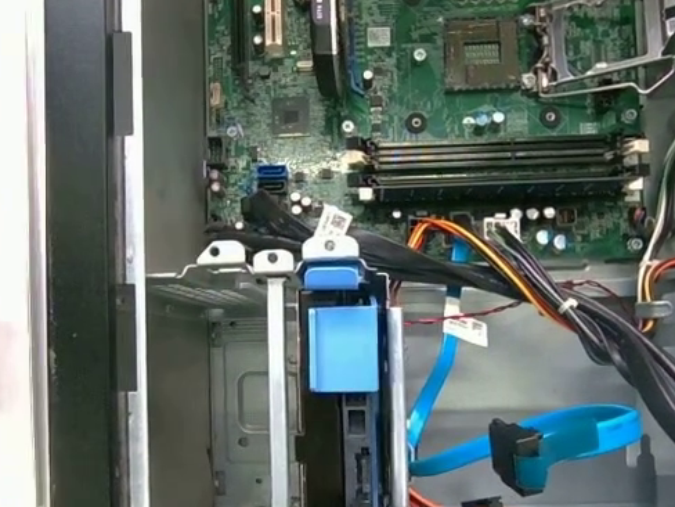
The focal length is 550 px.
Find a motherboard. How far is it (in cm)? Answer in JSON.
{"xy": [396, 107], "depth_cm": 31.2}
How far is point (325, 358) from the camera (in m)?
0.169
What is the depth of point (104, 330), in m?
0.157
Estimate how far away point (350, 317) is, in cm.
16.9
